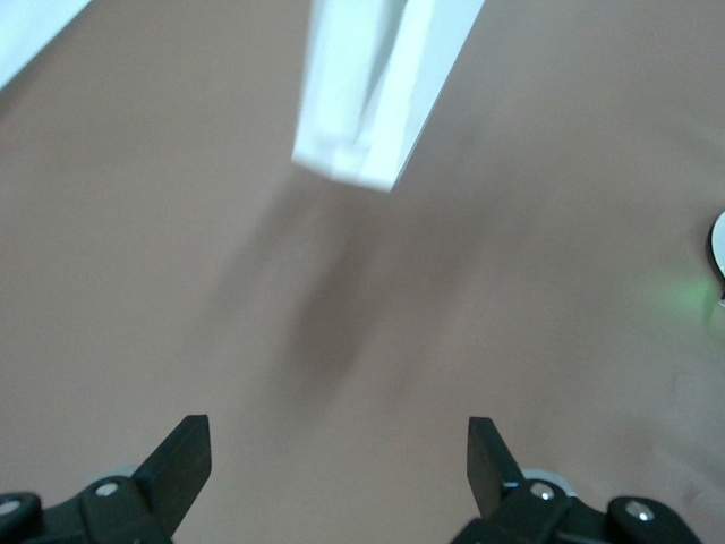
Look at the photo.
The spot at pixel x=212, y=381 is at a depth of 51.9 centimetres.
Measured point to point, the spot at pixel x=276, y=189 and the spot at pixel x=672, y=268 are 56.7 centimetres apart.
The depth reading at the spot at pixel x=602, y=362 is 57.8 centimetres.
